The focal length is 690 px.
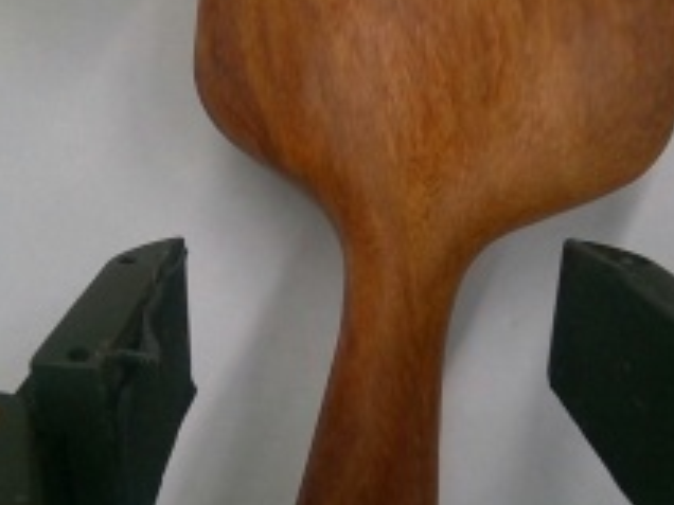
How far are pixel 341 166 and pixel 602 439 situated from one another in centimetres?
5.0

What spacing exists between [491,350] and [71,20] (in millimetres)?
118

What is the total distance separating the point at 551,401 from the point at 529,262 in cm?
2.8

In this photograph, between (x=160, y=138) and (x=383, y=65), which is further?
(x=160, y=138)

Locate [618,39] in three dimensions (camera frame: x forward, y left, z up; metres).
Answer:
(0.095, -0.037, 0.028)

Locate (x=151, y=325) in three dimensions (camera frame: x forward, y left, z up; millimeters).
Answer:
(82, 22, -9)

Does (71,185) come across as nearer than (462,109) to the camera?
No

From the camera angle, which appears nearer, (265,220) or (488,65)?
(488,65)

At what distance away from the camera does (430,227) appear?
94mm

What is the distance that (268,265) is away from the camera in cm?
14.3

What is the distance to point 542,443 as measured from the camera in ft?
0.440

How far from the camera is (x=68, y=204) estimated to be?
14.6 cm

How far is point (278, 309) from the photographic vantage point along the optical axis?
14.0 centimetres

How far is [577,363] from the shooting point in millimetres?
97

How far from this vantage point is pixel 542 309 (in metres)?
0.141

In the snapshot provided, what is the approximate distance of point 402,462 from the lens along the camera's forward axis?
91mm

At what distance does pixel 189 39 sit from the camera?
0.510 feet

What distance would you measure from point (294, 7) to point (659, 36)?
0.050 metres

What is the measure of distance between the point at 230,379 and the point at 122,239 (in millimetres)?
38

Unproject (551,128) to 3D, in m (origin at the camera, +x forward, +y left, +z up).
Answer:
(0.094, -0.028, 0.016)
